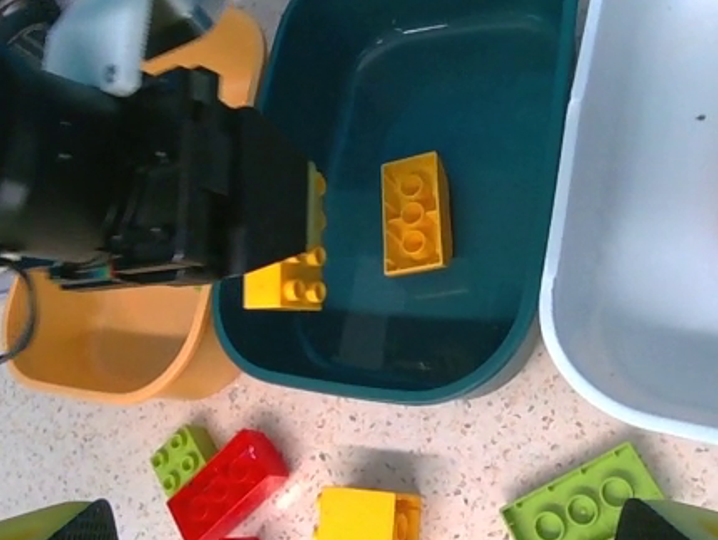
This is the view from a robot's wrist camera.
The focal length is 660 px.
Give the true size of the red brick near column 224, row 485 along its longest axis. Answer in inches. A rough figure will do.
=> 3 in
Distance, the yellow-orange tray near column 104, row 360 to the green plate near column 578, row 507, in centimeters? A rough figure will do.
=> 32 cm
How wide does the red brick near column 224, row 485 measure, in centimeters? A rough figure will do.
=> 4 cm
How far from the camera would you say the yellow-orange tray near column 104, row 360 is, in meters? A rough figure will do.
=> 0.44 m
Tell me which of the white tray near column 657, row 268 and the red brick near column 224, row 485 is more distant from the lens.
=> the red brick
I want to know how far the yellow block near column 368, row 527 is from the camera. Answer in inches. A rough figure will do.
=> 12 in
